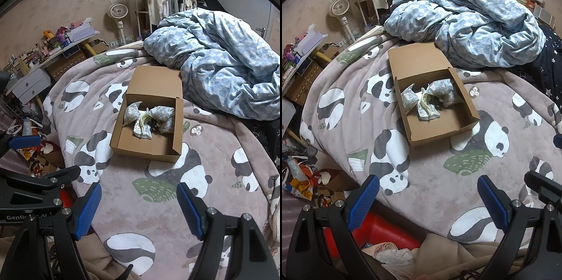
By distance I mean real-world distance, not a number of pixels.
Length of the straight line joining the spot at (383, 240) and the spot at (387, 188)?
~39.3cm
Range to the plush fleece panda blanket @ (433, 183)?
~45.1cm
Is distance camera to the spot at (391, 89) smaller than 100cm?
yep
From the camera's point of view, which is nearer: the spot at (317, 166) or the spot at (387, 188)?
the spot at (387, 188)
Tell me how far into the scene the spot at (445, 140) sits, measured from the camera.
~47.3cm
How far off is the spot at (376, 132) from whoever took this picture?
~50.2cm
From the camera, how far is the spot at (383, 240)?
~55.1cm
